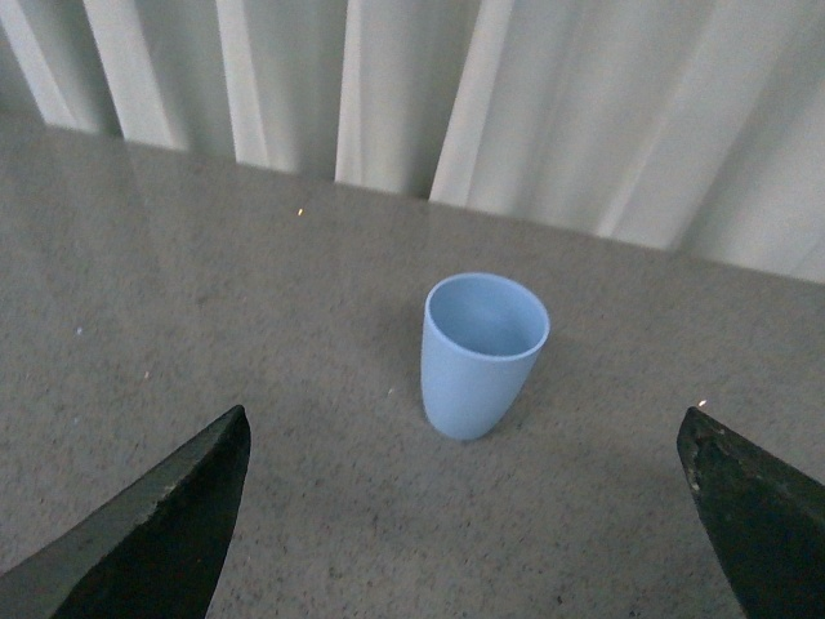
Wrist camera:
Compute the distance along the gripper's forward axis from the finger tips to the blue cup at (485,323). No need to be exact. In the pointing direction, the distance still to close between the jaws and the blue cup at (485,323) is 25 cm.
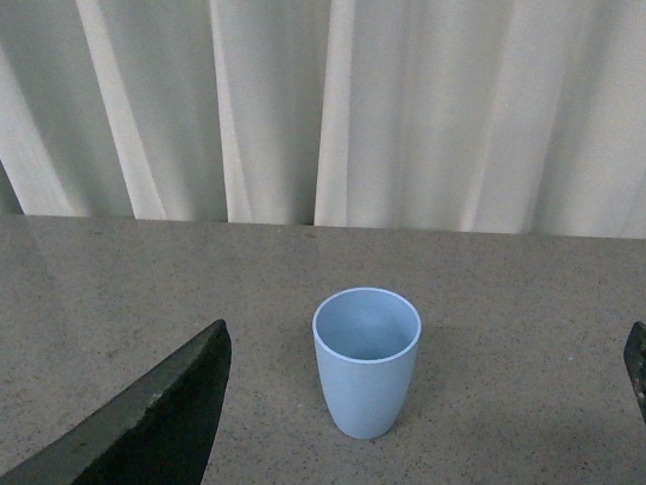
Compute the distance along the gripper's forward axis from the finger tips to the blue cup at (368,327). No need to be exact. In the pointing direction, the distance still to close between the jaws and the blue cup at (368,327) is 23 cm.
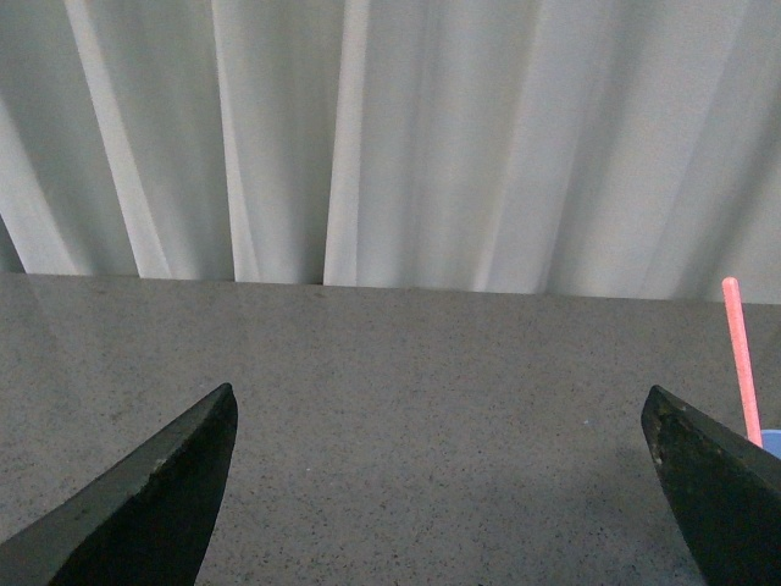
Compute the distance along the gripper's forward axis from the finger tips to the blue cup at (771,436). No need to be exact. In the pointing direction, the distance still to close between the jaws and the blue cup at (771,436) is 15 cm.
